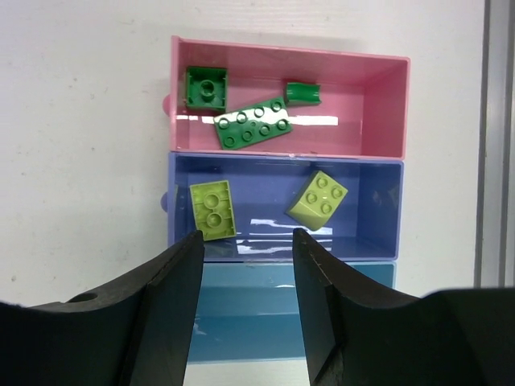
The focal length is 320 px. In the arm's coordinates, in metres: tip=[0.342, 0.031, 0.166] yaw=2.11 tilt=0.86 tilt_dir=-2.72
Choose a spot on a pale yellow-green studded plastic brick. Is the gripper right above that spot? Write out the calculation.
Pale yellow-green studded plastic brick: at (317, 201)
Spot straight below the gripper: (235, 215)
Gap right in the picture ~ 0.070 m
Gap up in the picture ~ 0.010 m
Picture right, in the arm's axes = (cos(yaw), sin(yaw)) = (cos(2.11), sin(2.11)) = (-0.513, 0.858)
Picture up, in the arm's axes = (-sin(yaw), cos(yaw)) = (-0.858, -0.513)
Move = gap right * picture right + gap up * picture up = 0.070 * (-0.513, 0.858) + 0.010 * (-0.858, -0.513) = (-0.044, 0.055) m
New position = tip + move = (0.342, 0.031) + (-0.044, 0.055) = (0.298, 0.086) m
Distance to move = sqrt((-0.044)**2 + 0.055**2) = 0.070 m
Lined up (within 0.02 m)? 0.070 >= 0.02, so no
